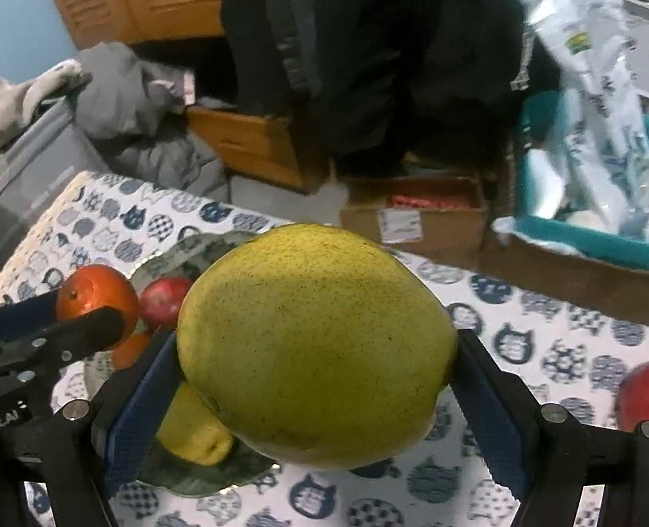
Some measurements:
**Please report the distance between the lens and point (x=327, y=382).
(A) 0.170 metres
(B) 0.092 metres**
(B) 0.092 metres

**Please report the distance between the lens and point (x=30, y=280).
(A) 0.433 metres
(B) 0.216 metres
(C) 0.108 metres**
(A) 0.433 metres

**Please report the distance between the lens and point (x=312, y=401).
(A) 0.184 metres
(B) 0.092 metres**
(B) 0.092 metres

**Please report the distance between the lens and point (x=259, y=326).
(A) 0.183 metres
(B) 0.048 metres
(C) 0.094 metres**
(C) 0.094 metres

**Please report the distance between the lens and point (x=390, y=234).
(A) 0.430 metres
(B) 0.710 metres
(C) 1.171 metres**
(B) 0.710 metres

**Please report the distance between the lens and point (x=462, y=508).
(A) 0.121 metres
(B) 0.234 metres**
(B) 0.234 metres

